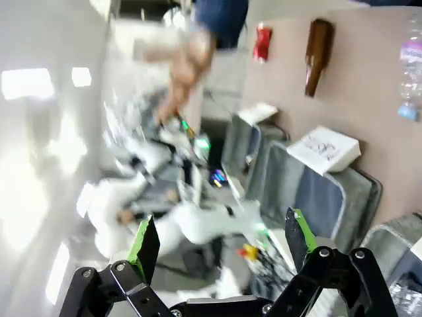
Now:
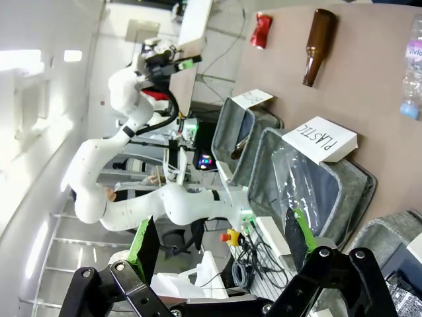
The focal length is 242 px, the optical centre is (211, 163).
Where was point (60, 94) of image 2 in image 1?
[71, 116]
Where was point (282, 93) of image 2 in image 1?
[285, 106]
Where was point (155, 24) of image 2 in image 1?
[160, 42]
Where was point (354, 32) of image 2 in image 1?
[348, 39]
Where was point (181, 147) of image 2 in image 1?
[195, 166]
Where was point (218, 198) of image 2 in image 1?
[232, 214]
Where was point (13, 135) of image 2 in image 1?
[27, 159]
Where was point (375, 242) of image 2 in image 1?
[383, 247]
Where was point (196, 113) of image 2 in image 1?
[207, 131]
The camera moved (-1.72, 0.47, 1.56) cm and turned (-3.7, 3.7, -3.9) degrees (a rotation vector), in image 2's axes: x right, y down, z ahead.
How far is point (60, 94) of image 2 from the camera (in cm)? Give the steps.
In image 1: (71, 116)
Lens distortion: too large to triangulate
Estimated depth ≈ 317.0 cm
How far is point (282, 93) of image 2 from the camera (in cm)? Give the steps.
In image 1: (285, 106)
Lens distortion: too large to triangulate
Estimated depth ≈ 66.3 cm
